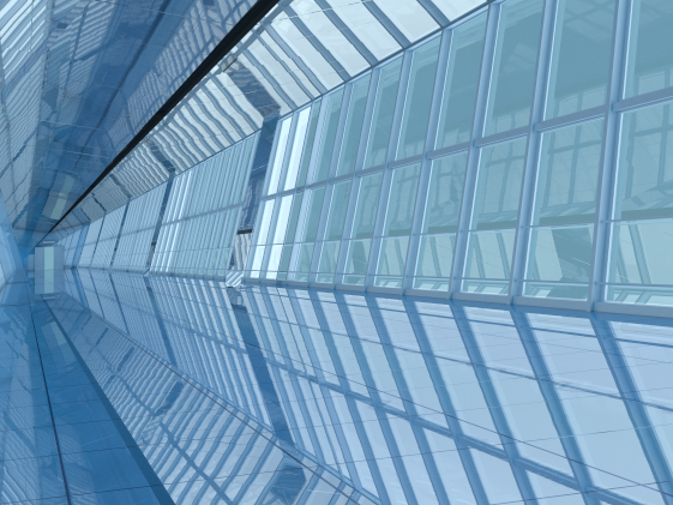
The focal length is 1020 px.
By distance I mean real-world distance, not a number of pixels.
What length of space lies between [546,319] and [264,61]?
22.5 ft

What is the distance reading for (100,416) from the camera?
669 cm

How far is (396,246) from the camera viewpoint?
36099mm

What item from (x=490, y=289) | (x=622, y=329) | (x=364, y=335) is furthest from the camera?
(x=490, y=289)

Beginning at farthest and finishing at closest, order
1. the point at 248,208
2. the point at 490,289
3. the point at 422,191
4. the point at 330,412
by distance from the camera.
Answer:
1. the point at 490,289
2. the point at 248,208
3. the point at 422,191
4. the point at 330,412

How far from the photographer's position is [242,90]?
19911 mm

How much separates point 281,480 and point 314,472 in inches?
7.2

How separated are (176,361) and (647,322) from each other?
4.46 metres

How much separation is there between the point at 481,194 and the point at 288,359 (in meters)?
27.7

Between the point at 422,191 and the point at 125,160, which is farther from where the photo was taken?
the point at 125,160

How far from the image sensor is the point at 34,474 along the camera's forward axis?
5.08 meters

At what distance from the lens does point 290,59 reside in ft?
55.7

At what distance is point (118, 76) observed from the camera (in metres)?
16.8

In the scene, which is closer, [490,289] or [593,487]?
[593,487]

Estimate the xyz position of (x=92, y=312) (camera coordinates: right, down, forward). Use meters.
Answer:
(-4.26, 1.01, 18.79)

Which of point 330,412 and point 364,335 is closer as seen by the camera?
point 330,412

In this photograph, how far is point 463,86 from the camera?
38216mm

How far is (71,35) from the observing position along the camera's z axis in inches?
554

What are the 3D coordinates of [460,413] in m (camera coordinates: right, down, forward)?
(0.65, 0.80, 6.06)

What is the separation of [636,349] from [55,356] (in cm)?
557

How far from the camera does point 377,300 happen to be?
16.9 metres

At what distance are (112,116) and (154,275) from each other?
23221mm

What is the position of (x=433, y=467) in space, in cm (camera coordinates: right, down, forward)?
(39, 83, 476)
